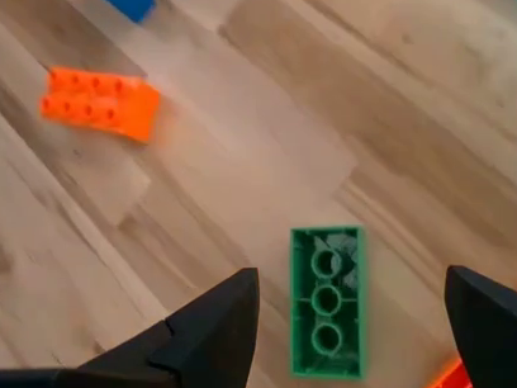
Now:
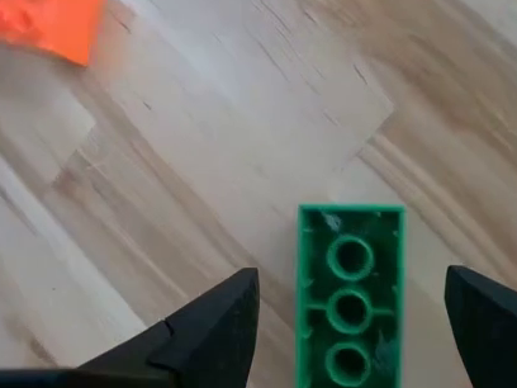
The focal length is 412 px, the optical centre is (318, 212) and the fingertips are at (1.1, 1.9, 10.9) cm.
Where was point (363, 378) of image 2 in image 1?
[337, 347]
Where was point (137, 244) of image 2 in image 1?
[178, 268]
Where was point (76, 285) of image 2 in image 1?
[131, 301]
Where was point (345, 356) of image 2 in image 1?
[324, 334]
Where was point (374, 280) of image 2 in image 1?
[343, 277]
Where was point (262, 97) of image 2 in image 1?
[267, 158]
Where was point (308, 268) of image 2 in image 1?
[299, 274]
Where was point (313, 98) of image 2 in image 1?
[301, 157]
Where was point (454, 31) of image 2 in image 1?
[396, 112]
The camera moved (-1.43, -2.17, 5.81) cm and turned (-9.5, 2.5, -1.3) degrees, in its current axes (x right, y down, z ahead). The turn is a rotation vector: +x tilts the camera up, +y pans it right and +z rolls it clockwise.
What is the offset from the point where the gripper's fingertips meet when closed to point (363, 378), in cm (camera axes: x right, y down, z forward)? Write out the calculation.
Match in image 1: (337, 347)
Lens distortion: small
Corrected for the turn = (337, 347) rotated by (9.5, -2.5, 1.3) degrees = (316, 275)
Disparity in y = 275 - 378 = -103 px
Pixels from centre = 275 - 212 = 63 px
Depth = (focal length * move down - pixels from centre * move ahead) / disparity = (412 * (-2.17) - 63 * 5.81) / (-103) = (-894.04 - 366.03) / (-103) = -1260.07 / (-103) = 12.2 cm
Right of the camera = (x - centre x) * depth / focal length = (363 - 318) * 12.2 / 412 = 1.3 cm
Down from the camera = (y - centre y) * depth / focal length = (378 - 212) * 12.2 / 412 = 4.9 cm
From the fingertips = (right, down, depth) - fingertips = (1.3, 4.9, 12.2) - (1.1, 1.9, 10.9) = (0.2, 3.0, 1.3) cm
Between the fingers? no
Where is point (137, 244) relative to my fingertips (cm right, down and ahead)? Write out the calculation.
Match in image 1: (178, 268)
Lens distortion: small
Corrected for the turn = (178, 268) rotated by (9.5, -2.5, 1.3) degrees = (158, 196)
Disparity in y = 196 - 244 = -48 px
Pixels from centre = 196 - 212 = -16 px
Depth = (focal length * move down - pixels from centre * move ahead) / disparity = (412 * (-2.17) - (-16) * 5.81) / (-48) = (-894.04 - (-92.96)) / (-48) = -801.08 / (-48) = 16.7 cm
Right of the camera = (x - centre x) * depth / focal length = (137 - 318) * 16.7 / 412 = -7.3 cm
Down from the camera = (y - centre y) * depth / focal length = (244 - 212) * 16.7 / 412 = 1.3 cm
From the fingertips = (right, down, depth) - fingertips = (-7.3, 1.3, 16.7) - (1.1, 1.9, 10.9) = (-8.4, -0.6, 5.8) cm
Between the fingers? no
